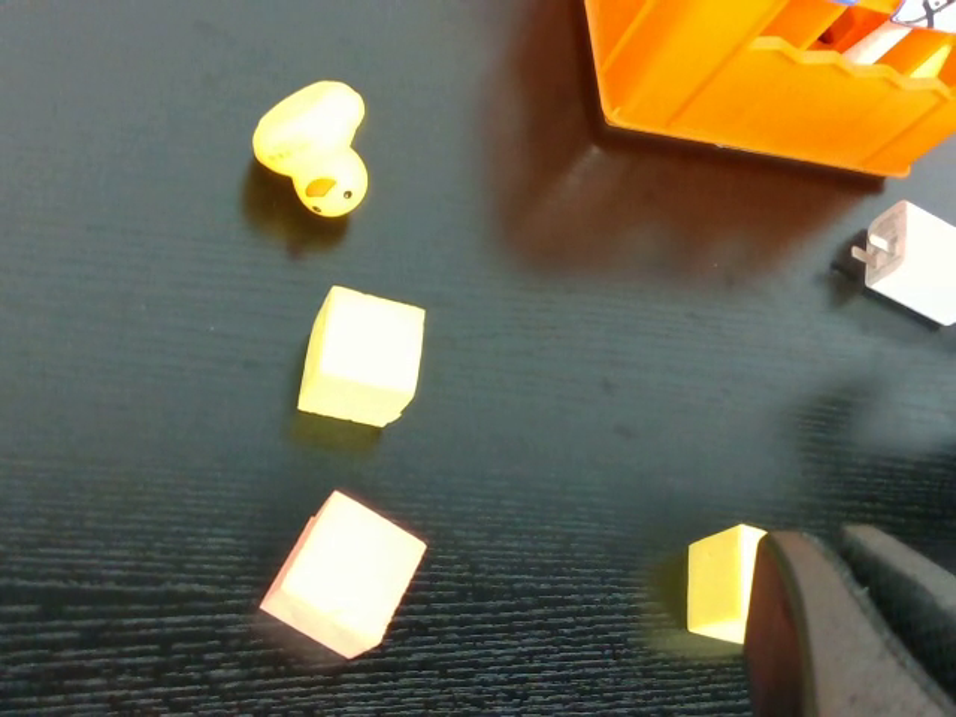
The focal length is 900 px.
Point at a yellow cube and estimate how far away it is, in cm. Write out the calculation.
Pixel: (360, 377)
Endpoints: (351, 419), (376, 298)
Size in the image = √((376 − 351)² + (419 − 298)²) = 124 px
Real size ≈ 4.8 cm
Depth = focal length × real size ÷ size in the image = 900 × 4.8 ÷ 124 = 34.8 cm
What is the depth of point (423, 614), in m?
0.330
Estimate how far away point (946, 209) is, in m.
0.552
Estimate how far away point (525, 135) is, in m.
0.449
